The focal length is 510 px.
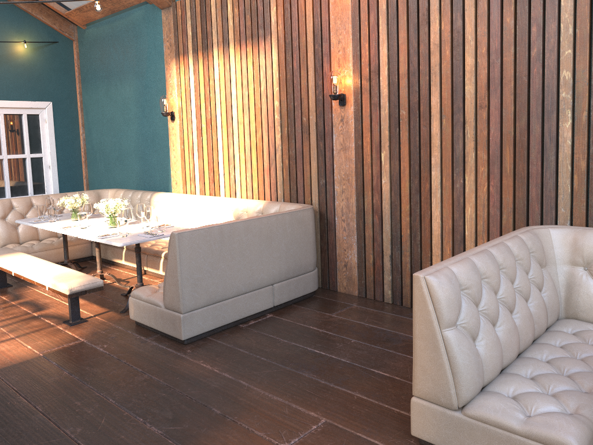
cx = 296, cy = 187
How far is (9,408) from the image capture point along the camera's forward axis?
298 centimetres

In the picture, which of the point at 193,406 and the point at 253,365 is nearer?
the point at 193,406

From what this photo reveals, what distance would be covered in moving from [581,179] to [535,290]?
2.99 feet

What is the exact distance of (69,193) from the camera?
7162 mm

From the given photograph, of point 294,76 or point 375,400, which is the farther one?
point 294,76

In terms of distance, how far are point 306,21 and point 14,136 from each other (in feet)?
17.3

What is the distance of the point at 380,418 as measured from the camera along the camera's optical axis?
275cm

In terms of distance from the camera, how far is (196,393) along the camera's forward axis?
308 centimetres

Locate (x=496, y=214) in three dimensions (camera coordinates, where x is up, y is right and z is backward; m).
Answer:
(-0.20, 1.51, -3.87)

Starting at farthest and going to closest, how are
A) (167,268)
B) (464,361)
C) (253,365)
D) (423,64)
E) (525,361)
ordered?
1. (423,64)
2. (167,268)
3. (253,365)
4. (525,361)
5. (464,361)

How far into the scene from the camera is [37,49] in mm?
7927

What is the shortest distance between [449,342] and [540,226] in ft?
5.12

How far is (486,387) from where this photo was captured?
8.17ft

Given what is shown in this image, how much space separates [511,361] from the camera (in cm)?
269

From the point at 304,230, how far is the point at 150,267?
210cm

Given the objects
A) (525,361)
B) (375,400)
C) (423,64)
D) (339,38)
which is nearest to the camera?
(525,361)

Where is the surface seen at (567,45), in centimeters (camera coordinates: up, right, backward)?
(95, 181, -343)

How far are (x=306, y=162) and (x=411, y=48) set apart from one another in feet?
5.01

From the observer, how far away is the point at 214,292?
13.0ft

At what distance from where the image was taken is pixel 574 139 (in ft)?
11.5

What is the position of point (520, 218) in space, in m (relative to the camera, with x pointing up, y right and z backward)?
(-0.23, 1.64, -3.75)

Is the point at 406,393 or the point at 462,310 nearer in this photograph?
the point at 462,310

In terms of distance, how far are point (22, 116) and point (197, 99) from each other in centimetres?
342
